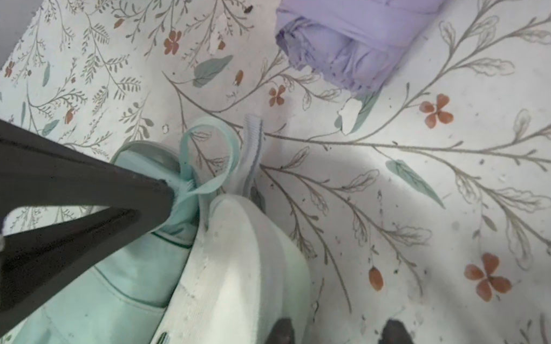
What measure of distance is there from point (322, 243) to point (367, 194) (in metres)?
0.029

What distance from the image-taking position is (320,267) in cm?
16.2

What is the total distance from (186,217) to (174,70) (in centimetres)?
11.7

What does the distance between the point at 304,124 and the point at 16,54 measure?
0.384 metres

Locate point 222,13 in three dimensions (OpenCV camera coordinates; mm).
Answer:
(-34, -98, 242)

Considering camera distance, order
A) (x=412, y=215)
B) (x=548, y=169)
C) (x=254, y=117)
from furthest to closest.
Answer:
(x=254, y=117) → (x=412, y=215) → (x=548, y=169)

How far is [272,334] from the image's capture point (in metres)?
0.092

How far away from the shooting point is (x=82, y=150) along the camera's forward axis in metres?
0.300

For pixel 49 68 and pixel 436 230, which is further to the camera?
pixel 49 68

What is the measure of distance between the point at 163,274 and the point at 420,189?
120 mm

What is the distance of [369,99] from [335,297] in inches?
3.29

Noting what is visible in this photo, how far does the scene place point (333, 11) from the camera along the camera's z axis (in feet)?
0.440

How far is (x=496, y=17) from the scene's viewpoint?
0.443 feet

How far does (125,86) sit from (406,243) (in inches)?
9.23

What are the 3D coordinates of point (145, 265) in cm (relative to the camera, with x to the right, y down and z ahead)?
(-5.5, 3.7, 17.7)

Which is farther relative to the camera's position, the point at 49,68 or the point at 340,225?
the point at 49,68

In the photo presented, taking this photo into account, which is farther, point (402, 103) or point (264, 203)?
point (264, 203)

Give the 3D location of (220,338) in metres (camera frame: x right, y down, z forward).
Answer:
(-0.019, 0.060, 0.154)

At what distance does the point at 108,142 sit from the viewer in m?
0.283

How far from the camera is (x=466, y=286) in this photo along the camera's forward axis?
12.5 centimetres

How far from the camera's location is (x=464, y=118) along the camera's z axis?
0.136 meters

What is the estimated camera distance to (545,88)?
120 millimetres

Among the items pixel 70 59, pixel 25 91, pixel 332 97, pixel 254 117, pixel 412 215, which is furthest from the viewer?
pixel 25 91
